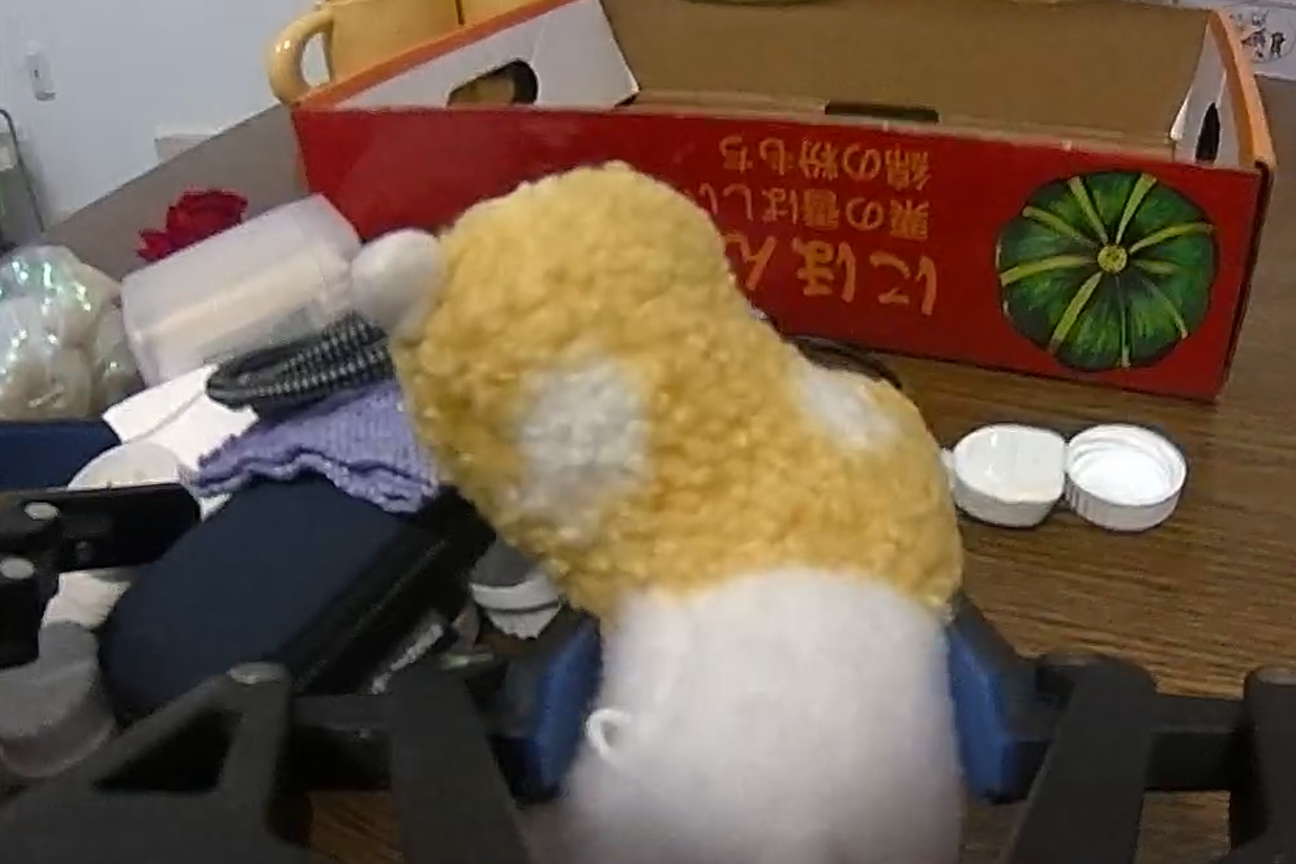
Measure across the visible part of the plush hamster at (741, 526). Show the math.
True size ~ 5.7 cm
Opposite edges: (563, 590), (937, 456)
Apparent size = sqrt((937 - 563)**2 + (590 - 456)**2) = 397 px
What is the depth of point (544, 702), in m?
0.10
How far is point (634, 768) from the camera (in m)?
0.10
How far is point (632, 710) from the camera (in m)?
0.11
